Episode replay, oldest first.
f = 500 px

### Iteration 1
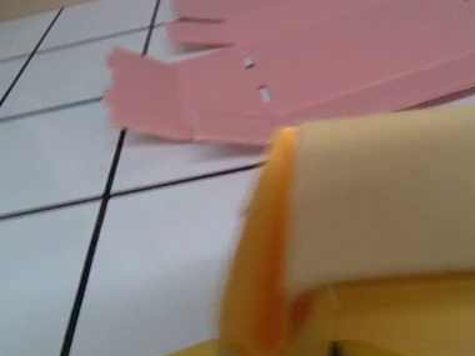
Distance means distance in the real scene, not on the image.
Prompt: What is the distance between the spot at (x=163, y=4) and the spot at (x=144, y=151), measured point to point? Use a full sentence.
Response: The distance of the spot at (x=163, y=4) from the spot at (x=144, y=151) is about 21.5 cm.

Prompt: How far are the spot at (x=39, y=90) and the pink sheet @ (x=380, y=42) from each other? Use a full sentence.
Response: Going straight from the spot at (x=39, y=90) to the pink sheet @ (x=380, y=42) covers 23.2 cm.

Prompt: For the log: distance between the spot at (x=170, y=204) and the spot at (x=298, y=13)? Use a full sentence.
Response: The spot at (x=170, y=204) and the spot at (x=298, y=13) sit about 19.2 cm from each other.


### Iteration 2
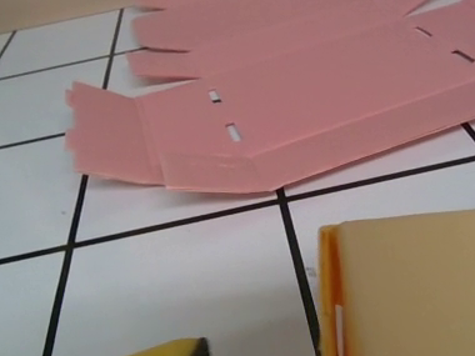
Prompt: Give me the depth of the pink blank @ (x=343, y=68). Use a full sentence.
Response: The distance from the camera to the pink blank @ (x=343, y=68) is 30.4 cm.

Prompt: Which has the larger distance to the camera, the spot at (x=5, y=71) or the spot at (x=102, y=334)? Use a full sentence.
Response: Comparing the spot at (x=5, y=71) with the spot at (x=102, y=334), the object at greater depth is the spot at (x=5, y=71).

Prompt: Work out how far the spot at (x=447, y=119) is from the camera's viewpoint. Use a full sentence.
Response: The camera sees the spot at (x=447, y=119) at a depth of 24.0 cm.


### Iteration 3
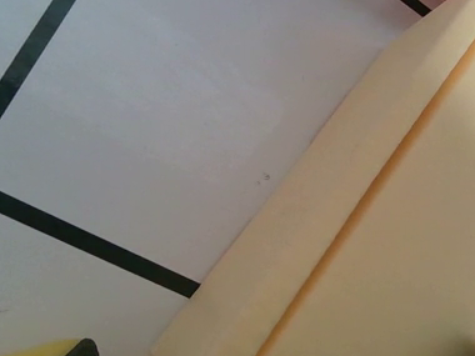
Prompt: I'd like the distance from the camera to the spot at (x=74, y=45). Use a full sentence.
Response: The distance between the camera and the spot at (x=74, y=45) comes out to 11.2 cm.


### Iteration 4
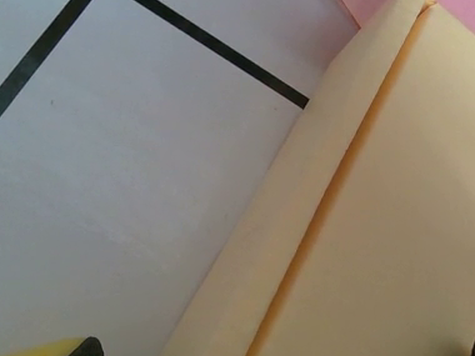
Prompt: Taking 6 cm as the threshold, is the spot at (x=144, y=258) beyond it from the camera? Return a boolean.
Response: True

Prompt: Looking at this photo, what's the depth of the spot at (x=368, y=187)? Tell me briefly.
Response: The camera depth at the spot at (x=368, y=187) is 8.9 cm.

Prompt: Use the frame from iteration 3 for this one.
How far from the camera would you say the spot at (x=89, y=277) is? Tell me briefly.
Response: The depth of the spot at (x=89, y=277) is 10.8 cm.


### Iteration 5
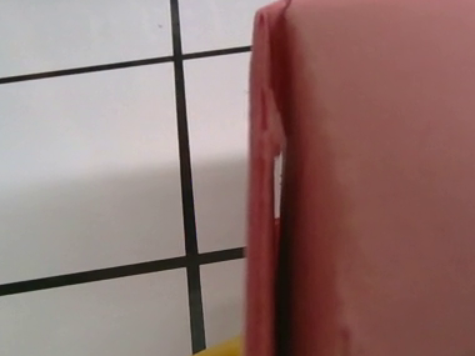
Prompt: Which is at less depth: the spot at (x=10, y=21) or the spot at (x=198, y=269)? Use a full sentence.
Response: Depth-wise, of the spot at (x=10, y=21) and the spot at (x=198, y=269), the nearer is the spot at (x=198, y=269).

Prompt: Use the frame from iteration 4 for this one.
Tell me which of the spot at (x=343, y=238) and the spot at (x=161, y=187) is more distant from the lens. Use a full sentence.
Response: Out of the spot at (x=343, y=238) and the spot at (x=161, y=187), the one further from the camera is the spot at (x=161, y=187).


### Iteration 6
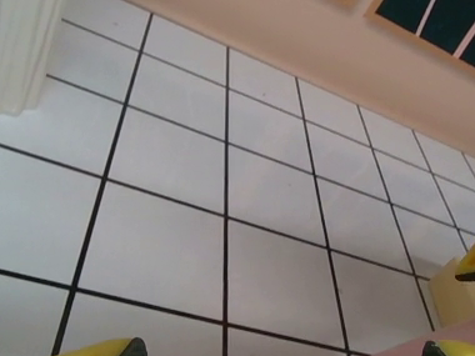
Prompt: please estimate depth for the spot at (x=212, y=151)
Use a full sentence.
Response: From the look of it, the spot at (x=212, y=151) is 46.2 cm from the camera.

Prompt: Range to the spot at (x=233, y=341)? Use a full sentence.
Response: From the lens, the spot at (x=233, y=341) is about 32.5 cm away.

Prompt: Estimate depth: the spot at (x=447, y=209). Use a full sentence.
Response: The distance between the camera and the spot at (x=447, y=209) comes out to 59.0 cm.

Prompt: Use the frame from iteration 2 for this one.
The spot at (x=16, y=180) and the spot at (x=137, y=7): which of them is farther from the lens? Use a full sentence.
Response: Of the spot at (x=16, y=180) and the spot at (x=137, y=7), the one sitting further away is the spot at (x=137, y=7).

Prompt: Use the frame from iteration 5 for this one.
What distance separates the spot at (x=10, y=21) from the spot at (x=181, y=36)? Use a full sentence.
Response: The actual distance between the spot at (x=10, y=21) and the spot at (x=181, y=36) is close to 8.5 cm.

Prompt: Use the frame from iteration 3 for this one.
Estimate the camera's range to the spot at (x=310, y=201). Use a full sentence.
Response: The image puts the spot at (x=310, y=201) at a depth of 9.1 cm.

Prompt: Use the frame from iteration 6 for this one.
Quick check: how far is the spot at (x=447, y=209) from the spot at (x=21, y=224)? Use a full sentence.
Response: The actual distance between the spot at (x=447, y=209) and the spot at (x=21, y=224) is close to 47.8 cm.

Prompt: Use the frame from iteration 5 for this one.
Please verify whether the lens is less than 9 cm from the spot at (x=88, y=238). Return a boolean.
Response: False

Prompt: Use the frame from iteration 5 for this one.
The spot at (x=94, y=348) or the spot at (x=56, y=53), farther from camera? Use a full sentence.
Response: Given the spot at (x=94, y=348) and the spot at (x=56, y=53), the farther one from the lens is the spot at (x=56, y=53).

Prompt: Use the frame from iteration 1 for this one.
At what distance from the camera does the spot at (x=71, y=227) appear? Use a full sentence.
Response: The camera sees the spot at (x=71, y=227) at a depth of 23.2 cm.

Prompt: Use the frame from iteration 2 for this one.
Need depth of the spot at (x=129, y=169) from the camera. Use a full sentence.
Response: Looking through the camera, the spot at (x=129, y=169) is about 24.9 cm away.

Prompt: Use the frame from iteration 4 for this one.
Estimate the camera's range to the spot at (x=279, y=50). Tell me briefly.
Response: The camera depth at the spot at (x=279, y=50) is 13.7 cm.

